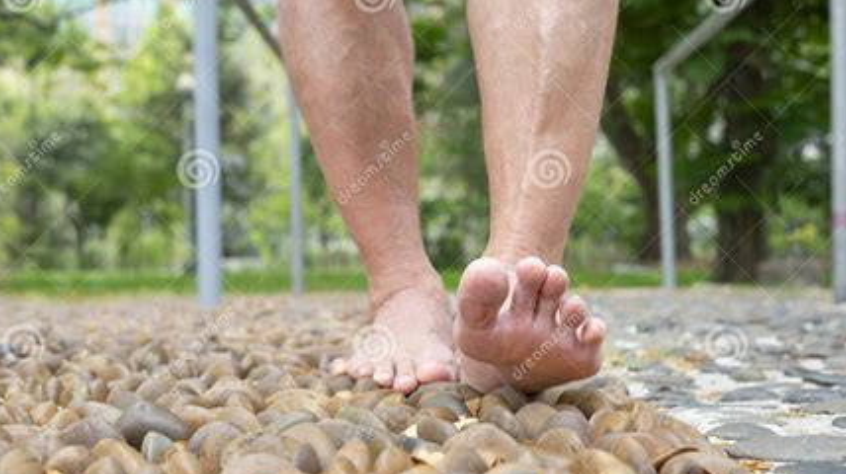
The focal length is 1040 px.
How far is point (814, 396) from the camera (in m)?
1.242
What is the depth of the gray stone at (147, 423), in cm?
91.5
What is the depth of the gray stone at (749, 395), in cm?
126.5
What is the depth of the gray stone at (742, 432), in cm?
101.9
